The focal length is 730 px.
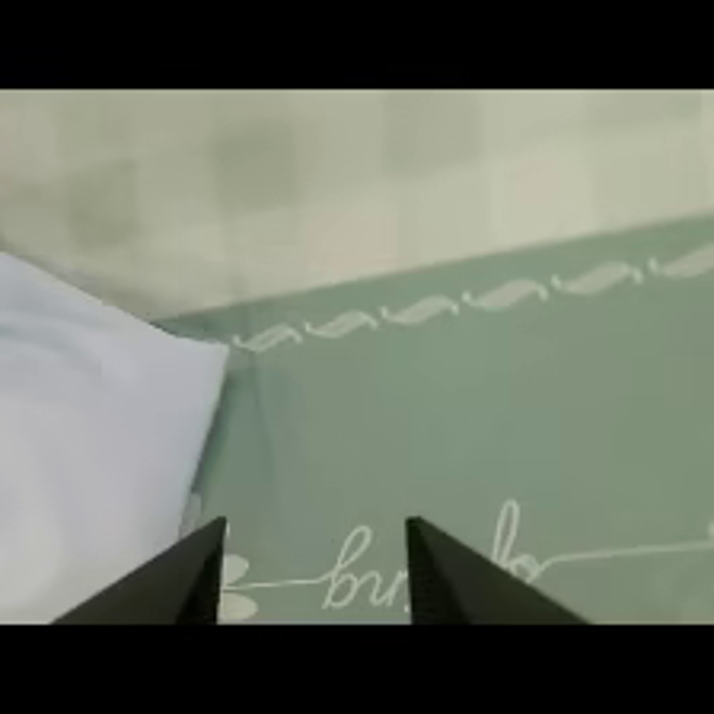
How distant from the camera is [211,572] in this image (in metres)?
0.174

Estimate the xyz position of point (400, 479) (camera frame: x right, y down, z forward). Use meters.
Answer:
(0.041, 0.038, 0.330)

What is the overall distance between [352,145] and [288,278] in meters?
0.065

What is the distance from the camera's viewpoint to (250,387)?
0.350m

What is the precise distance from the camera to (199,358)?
1.112 feet

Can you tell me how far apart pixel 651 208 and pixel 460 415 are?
111 mm

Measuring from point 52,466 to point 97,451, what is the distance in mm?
26

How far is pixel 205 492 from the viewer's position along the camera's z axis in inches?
14.25

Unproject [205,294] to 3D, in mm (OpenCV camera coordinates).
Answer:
(-50, -49, 353)

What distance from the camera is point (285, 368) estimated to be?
34.3 cm

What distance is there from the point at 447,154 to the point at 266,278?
0.320 ft

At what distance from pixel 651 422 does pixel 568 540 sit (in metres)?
0.059

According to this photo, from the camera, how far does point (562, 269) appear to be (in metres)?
0.299

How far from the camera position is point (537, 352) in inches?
12.02

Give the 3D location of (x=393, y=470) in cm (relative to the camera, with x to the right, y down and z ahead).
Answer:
(3.8, 3.3, 33.0)

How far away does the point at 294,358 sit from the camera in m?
0.341

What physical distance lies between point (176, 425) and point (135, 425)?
0.84 inches

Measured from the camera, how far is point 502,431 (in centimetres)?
31.1
